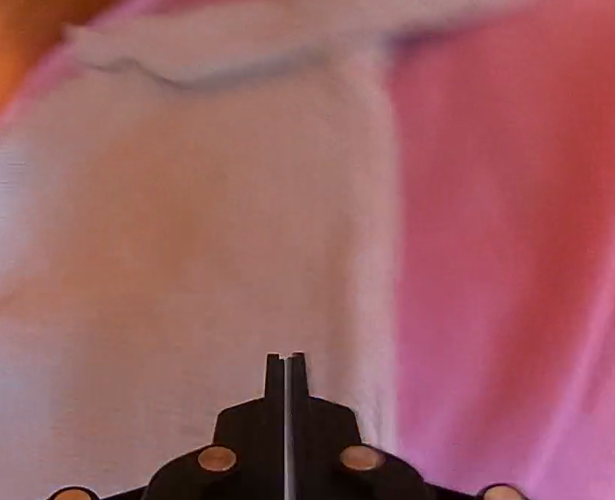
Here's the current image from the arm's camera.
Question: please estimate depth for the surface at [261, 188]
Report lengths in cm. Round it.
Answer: 22

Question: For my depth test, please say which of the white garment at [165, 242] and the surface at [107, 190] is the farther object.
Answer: surface at [107, 190]

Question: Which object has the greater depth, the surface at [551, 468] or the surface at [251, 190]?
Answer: surface at [251, 190]

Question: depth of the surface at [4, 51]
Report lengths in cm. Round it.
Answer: 53

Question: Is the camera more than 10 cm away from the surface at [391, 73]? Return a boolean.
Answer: True

